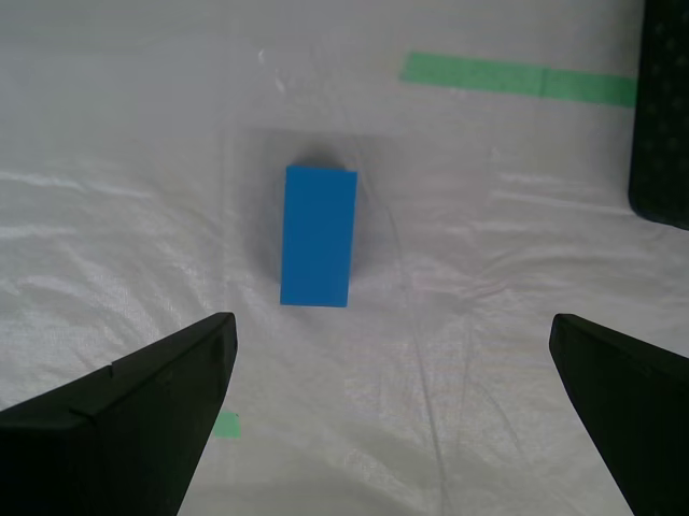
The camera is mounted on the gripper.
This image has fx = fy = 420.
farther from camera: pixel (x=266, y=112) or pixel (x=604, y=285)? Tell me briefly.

My answer is pixel (x=604, y=285).

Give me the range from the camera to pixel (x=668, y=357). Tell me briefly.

About 7.8 cm.

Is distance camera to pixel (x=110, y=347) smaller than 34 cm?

Yes

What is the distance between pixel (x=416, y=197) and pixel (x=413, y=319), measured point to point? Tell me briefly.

Roughly 8.1 cm in a straight line.

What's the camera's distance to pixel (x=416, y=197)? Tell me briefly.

Roughly 26.8 cm.

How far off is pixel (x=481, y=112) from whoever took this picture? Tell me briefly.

Depth: 26.0 cm.

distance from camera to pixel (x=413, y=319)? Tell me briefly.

It's 28.4 cm away.

